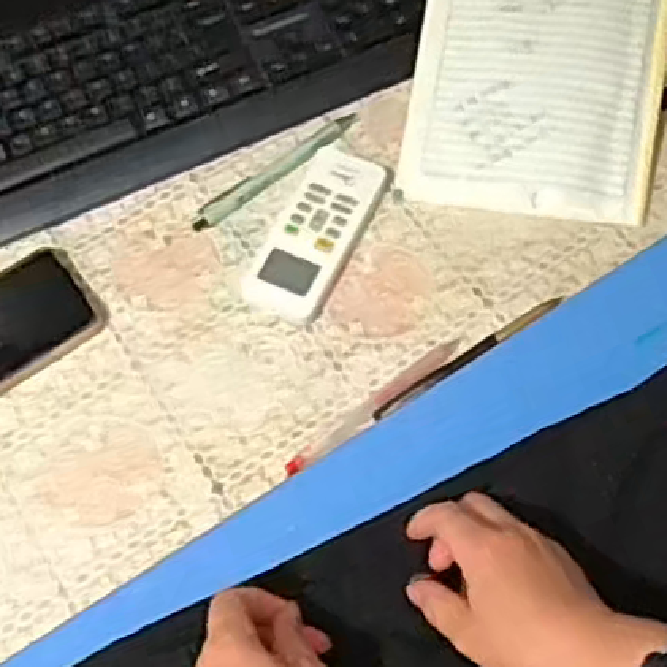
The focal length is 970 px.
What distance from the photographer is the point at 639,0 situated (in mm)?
687

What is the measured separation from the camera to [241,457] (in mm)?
627

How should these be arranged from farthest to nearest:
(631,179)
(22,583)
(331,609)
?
(631,179), (22,583), (331,609)

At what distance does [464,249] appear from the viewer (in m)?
0.678

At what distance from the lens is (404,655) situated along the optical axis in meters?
0.511

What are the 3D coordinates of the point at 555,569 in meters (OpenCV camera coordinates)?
(0.107, 0.114, 0.463)

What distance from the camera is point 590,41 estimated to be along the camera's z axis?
2.256ft

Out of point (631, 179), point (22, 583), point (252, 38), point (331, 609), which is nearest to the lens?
point (331, 609)

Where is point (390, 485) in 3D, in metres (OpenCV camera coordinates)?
(0.033, 0.088, 0.558)

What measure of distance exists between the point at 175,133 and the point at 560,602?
1.486 ft

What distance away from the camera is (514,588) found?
44.8 centimetres

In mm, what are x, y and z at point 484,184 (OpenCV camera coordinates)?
(107, -106, 682)

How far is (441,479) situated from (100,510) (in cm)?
22.1

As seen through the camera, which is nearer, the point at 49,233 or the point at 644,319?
the point at 644,319

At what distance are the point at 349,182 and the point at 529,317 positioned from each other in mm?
162

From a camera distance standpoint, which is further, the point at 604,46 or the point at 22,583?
the point at 604,46

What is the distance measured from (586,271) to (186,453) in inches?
11.75

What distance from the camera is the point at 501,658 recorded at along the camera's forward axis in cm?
45.0

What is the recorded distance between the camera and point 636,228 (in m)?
0.674

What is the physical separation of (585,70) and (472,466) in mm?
315

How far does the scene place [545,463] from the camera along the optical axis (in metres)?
0.544

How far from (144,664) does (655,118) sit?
489 millimetres
